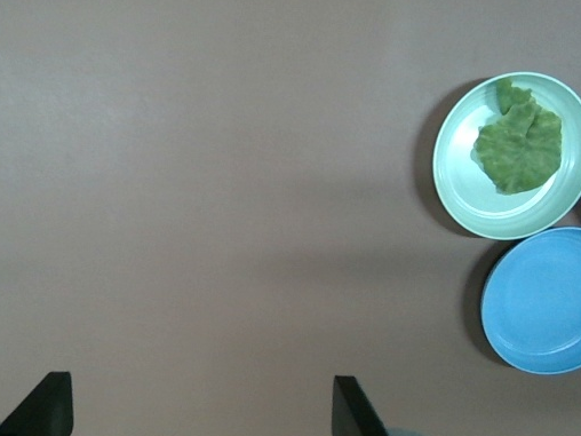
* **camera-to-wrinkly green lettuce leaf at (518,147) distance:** 53.2 centimeters.
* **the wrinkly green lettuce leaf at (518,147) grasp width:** 10.5 centimeters.
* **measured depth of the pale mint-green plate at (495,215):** 55.2 centimeters.
